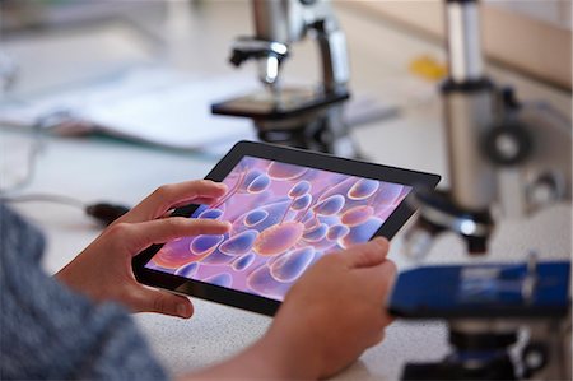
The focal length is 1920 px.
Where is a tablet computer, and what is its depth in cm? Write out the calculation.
Pixel: (279, 223)
Edges: (139, 279), (437, 175)
Span in the image = √((437 - 139)² + (279 - 175)²) = 316 px
Real span ≈ 29.3 cm
Depth = focal length × real span / span in the image = 1920 × 29.3 / 316 = 178.0 cm
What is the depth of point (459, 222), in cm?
146.6
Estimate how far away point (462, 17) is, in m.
1.460
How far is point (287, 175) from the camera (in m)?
1.842
